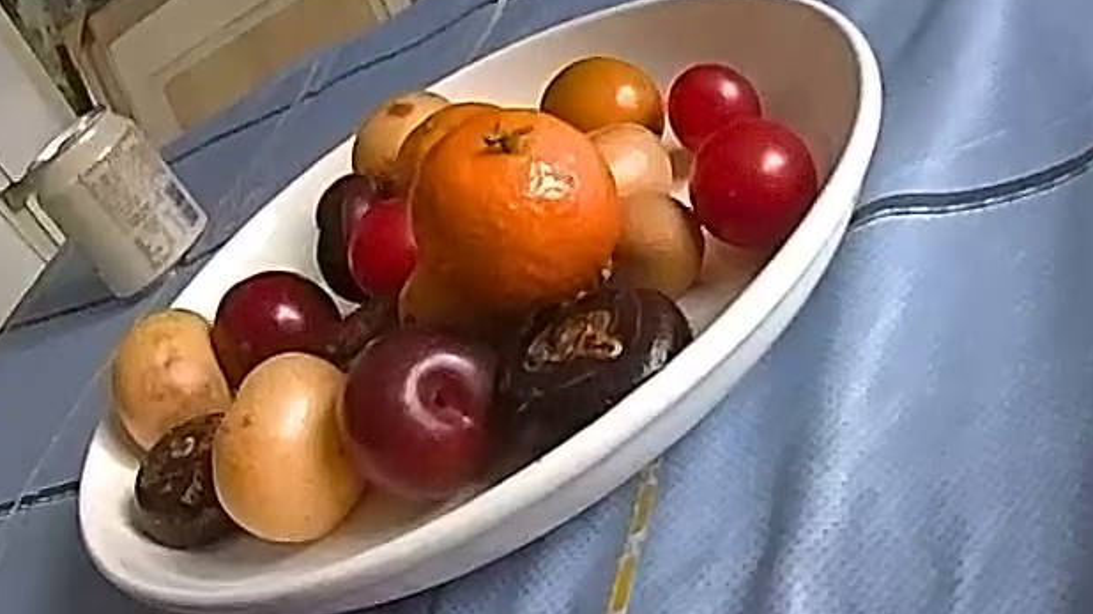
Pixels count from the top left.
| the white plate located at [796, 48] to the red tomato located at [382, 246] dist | 13.1 cm. |
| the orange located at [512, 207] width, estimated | 4.4 cm. |
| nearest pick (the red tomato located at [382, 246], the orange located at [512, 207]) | The orange. |
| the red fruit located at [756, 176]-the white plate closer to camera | The red fruit. |
